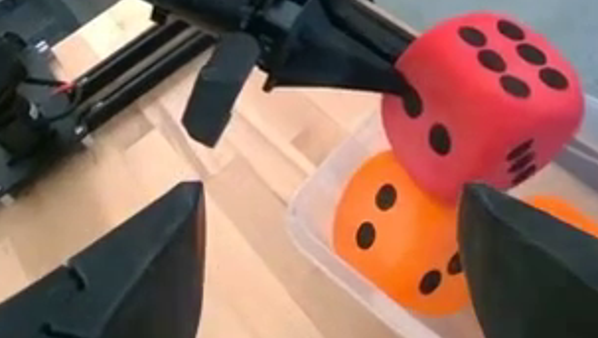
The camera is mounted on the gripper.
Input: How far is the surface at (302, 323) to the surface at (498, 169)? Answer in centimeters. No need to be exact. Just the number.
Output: 24
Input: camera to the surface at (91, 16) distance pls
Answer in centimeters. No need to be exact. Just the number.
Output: 222
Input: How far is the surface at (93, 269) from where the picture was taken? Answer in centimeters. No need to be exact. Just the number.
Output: 7
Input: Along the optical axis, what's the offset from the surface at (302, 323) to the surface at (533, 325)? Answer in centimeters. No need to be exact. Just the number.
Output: -44
